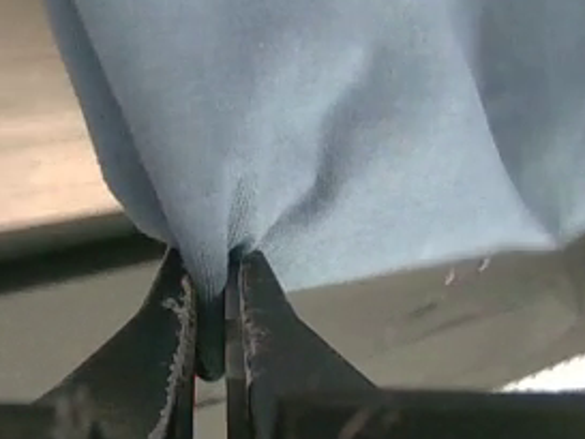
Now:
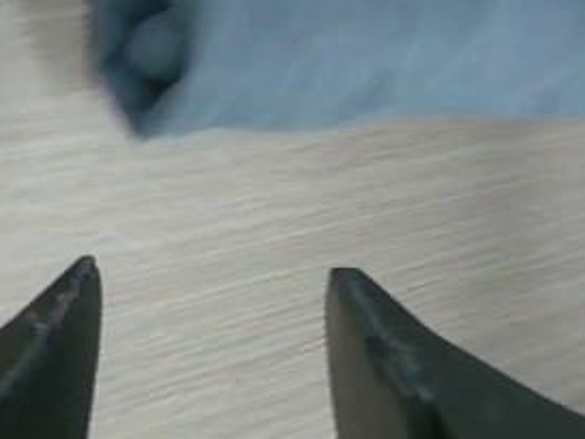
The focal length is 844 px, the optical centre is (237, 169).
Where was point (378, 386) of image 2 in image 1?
on the gripper
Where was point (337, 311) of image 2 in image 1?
on the gripper
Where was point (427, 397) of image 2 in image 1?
on the gripper
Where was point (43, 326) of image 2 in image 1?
on the gripper
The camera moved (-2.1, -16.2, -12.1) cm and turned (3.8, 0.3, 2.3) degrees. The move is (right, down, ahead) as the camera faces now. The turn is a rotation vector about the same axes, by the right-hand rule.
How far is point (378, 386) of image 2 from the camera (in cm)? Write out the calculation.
In image 1: it moves with the camera, so can't triangulate
Depth by eye: about 9.9 cm
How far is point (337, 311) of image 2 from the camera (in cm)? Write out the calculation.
In image 1: it moves with the camera, so can't triangulate
Depth by eye: about 12.9 cm
